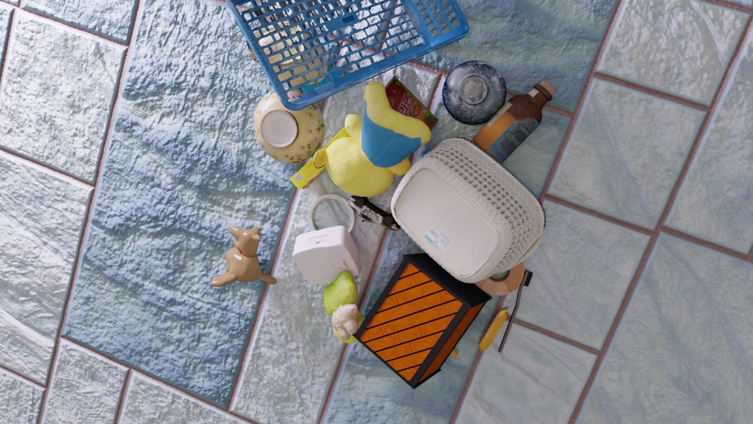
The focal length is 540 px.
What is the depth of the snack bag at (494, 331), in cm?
100.8
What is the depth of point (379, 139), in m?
0.89
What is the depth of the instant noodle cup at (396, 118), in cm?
96.3
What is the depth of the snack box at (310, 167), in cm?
102.5
